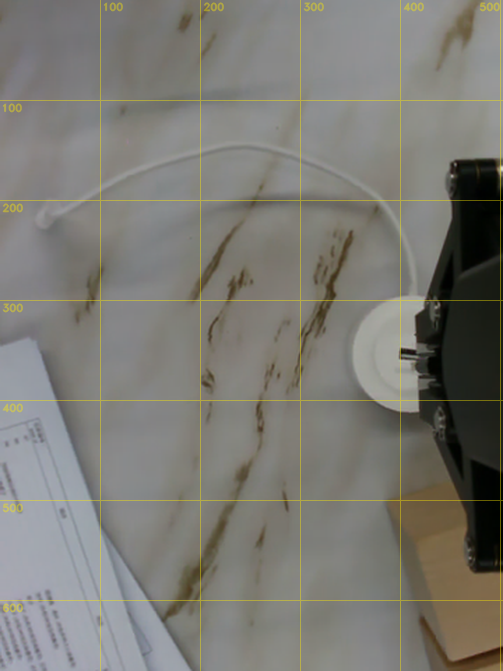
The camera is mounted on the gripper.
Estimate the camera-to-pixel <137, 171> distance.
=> ~33.5 centimetres
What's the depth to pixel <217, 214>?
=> ~33.6 centimetres
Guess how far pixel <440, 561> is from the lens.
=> ~28.0 centimetres
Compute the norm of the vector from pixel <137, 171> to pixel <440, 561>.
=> ~24.3 centimetres
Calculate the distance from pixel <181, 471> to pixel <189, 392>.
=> ~4.3 centimetres
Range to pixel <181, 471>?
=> ~33.9 centimetres
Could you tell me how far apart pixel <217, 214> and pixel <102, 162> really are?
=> ~6.5 centimetres
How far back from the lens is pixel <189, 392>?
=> ~33.8 centimetres
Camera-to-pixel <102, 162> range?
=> ~33.6 centimetres
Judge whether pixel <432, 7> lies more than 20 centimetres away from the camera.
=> yep
